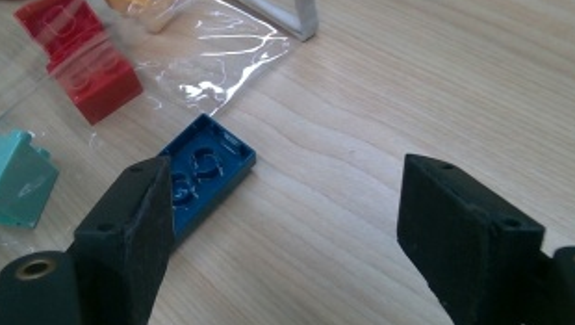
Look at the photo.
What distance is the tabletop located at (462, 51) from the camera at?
209 mm

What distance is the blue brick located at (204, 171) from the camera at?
164 mm

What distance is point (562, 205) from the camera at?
172 mm

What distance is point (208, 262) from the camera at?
160 mm

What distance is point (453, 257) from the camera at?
82 mm

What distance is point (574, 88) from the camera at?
198 mm

